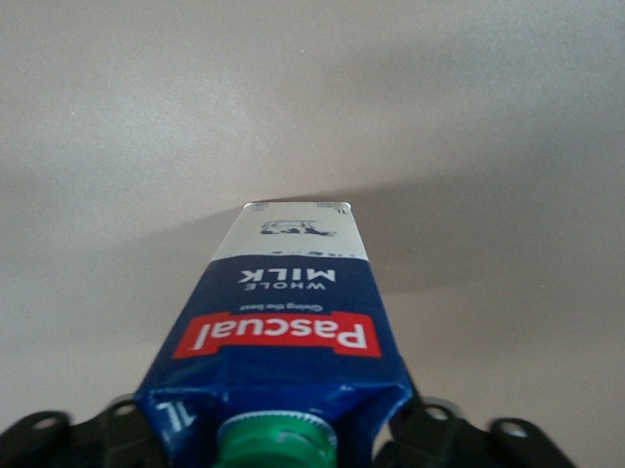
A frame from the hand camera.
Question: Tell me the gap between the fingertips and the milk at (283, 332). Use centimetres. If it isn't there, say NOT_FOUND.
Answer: I estimate 6.4 cm.

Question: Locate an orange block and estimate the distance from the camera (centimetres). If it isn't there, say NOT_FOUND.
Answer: NOT_FOUND

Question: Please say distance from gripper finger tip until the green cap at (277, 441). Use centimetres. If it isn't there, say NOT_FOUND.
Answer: 7.5 cm away.

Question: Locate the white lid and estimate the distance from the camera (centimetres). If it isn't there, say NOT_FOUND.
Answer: NOT_FOUND

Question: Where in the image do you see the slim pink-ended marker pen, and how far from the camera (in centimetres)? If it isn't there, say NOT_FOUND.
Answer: NOT_FOUND

